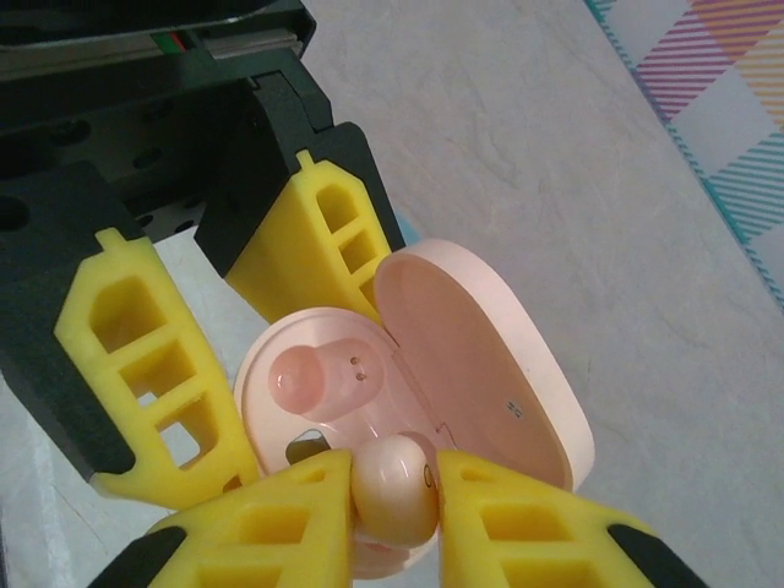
Right now, the pink earbud seen at (395, 488) is 1.1 cm from the gripper tips.
